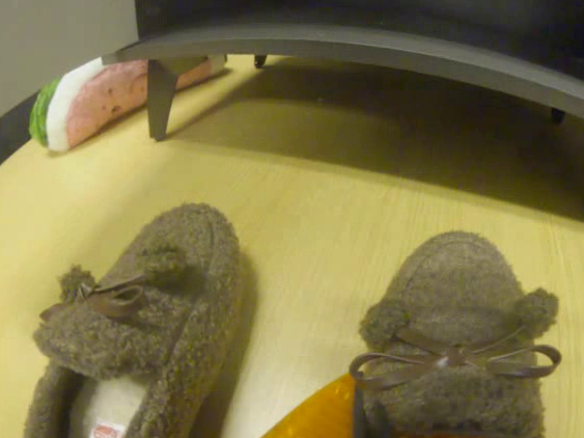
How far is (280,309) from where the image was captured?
0.18m

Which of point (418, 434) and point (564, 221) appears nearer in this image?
point (418, 434)

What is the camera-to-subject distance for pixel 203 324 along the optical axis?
0.451 ft

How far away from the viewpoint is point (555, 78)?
0.16 meters

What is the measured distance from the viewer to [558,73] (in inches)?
6.68

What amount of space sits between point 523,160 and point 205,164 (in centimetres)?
30.8

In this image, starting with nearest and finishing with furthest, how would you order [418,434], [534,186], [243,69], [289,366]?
1. [418,434]
2. [289,366]
3. [534,186]
4. [243,69]

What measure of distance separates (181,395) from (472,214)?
0.764ft

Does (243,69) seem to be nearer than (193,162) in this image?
No

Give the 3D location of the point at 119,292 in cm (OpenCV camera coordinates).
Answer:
(-7.4, 3.2, 12.4)

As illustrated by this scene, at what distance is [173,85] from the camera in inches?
11.53

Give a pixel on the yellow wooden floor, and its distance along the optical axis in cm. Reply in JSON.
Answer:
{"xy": [325, 190], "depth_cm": 25.3}

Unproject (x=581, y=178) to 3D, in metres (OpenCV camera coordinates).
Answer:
(0.300, -0.057, 0.252)

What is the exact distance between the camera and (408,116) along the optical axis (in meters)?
0.33

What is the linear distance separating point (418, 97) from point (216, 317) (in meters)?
0.37

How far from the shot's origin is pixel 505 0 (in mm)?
287

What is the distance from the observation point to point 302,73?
17.26 inches

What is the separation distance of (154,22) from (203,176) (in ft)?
0.61
